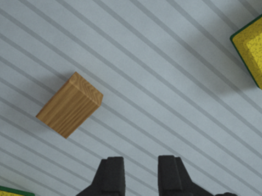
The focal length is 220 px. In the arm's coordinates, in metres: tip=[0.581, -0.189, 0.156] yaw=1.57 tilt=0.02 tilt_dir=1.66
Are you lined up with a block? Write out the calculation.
Block: pixel (71, 105)
Where the gripper would land: (135, 72)
Error right in the picture ~ -0.063 m
Error up in the picture ~ -0.021 m
Picture right, in the arm's axes = (cos(yaw), sin(yaw)) = (cos(1.57), sin(1.57)) = (0.001, 1.000)
Picture up, in the arm's axes = (-sin(yaw), cos(yaw)) = (-1.000, 0.001)
Move = error right * picture right + error up * picture up = -0.063 * (0.001, 1.000) + (-0.021) * (-1.000, 0.001) = (0.021, -0.063) m
Target = tip + move = (0.581, -0.189) + (0.021, -0.063) = (0.602, -0.252) m
Length of the move = sqrt(0.021**2 + (-0.063)**2) = 0.066 m
Lined up (within 0.02 m)? 0.066 >= 0.02, so no
